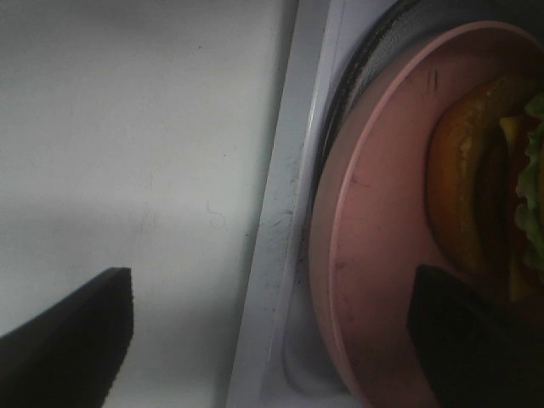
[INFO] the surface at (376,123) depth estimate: 21.4 cm
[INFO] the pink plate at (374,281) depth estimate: 22.4 cm
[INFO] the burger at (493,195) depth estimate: 20.5 cm
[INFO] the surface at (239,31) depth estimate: 22.2 cm
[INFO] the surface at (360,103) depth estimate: 18.2 cm
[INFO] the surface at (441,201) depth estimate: 22.5 cm
